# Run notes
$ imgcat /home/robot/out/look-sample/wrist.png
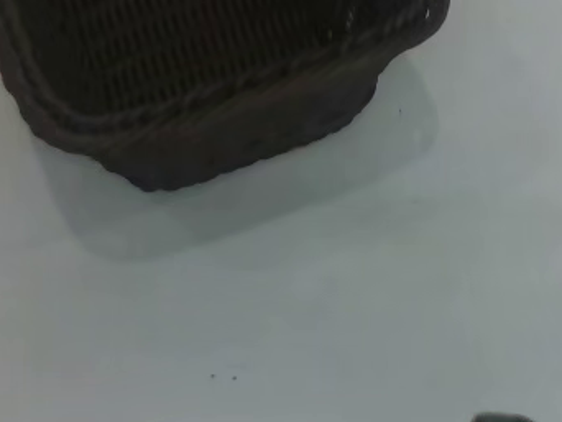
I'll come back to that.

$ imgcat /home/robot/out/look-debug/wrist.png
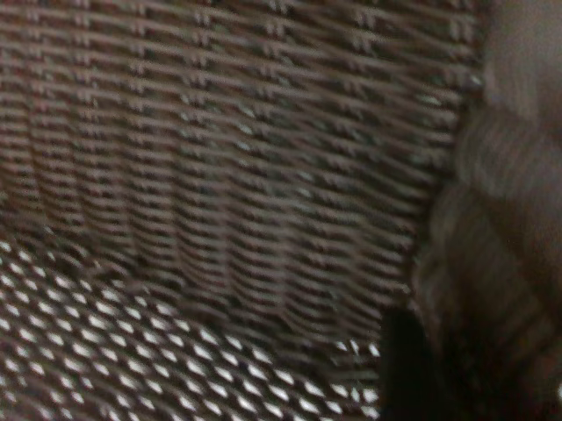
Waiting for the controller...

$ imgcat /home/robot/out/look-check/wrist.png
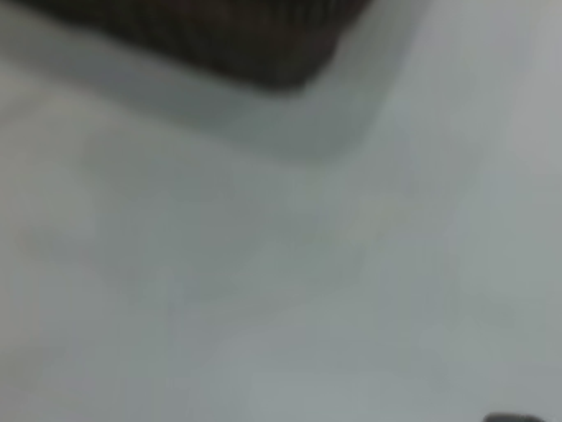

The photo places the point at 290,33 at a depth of 43 centimetres.
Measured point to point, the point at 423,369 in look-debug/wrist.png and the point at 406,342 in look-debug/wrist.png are 1 centimetre apart.
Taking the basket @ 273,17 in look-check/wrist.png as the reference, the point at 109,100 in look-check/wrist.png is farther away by 10 centimetres.
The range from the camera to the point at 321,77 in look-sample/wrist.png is 42 centimetres.
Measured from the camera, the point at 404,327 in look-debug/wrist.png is 11 centimetres away.
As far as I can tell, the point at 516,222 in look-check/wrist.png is 49 centimetres from the camera.
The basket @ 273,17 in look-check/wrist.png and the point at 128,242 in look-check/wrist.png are 14 centimetres apart.
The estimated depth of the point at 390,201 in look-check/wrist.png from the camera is 50 centimetres.
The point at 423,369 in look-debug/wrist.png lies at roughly 10 centimetres from the camera.
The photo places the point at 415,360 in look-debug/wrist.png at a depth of 10 centimetres.
